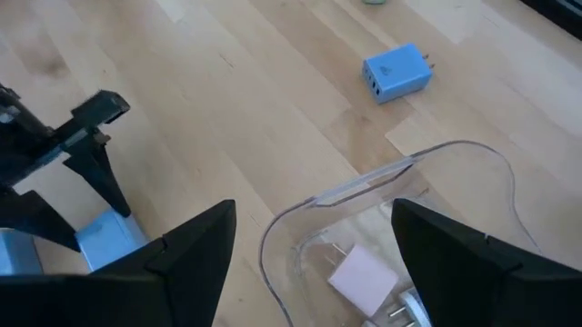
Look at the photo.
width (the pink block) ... 4.2 cm
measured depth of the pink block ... 24.5 cm
